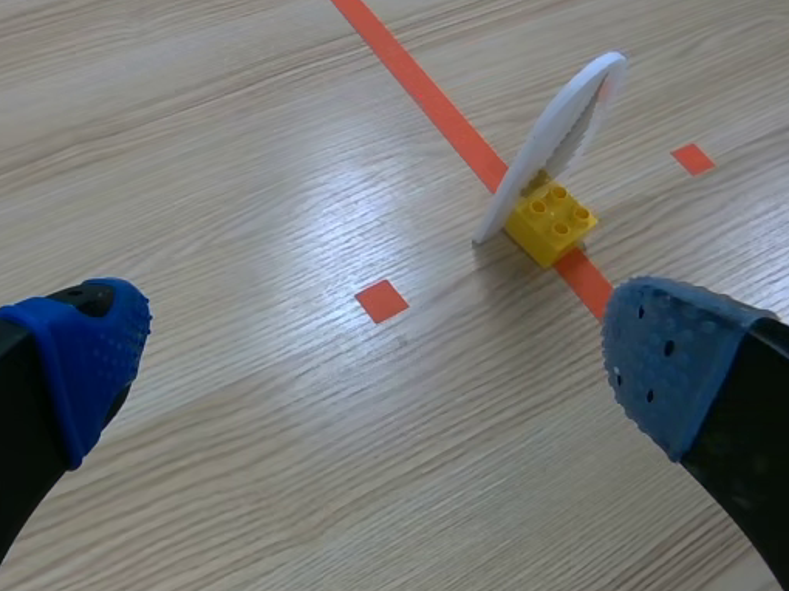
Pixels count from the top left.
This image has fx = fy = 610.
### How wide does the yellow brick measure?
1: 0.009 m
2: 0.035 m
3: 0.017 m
2

